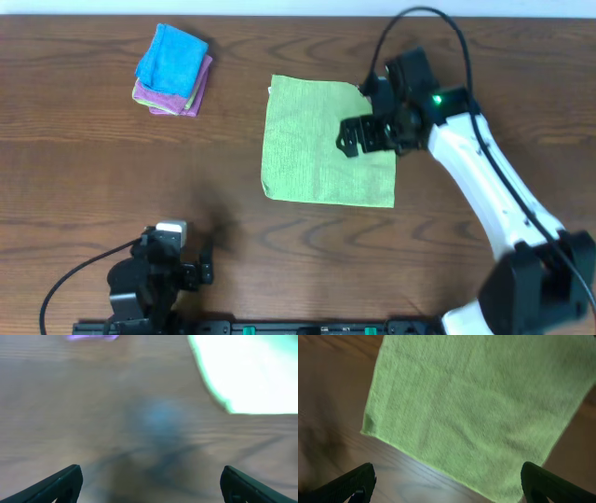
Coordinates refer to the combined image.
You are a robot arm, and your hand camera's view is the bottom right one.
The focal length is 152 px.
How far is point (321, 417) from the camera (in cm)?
33.5
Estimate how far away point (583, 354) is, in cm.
18.0
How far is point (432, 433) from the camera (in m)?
0.26
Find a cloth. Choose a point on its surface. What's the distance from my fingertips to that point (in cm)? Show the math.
Where the fingertips would meet: pixel (445, 473), depth ≈ 9.5 cm
Cloth: pixel (475, 405), depth ≈ 22.8 cm
Ahead = object depth - fingertip depth = 22.8 - 9.5 = 13.3 cm
Right of the fingertips ≈ 4.5 cm
Down from the fingertips ≈ -5.4 cm
Distance = sqrt(ahead^2 + right^2 + down^2) = sqrt(13.3^2 + 4.5^2 + (-5.4)^2) = 15.0 cm
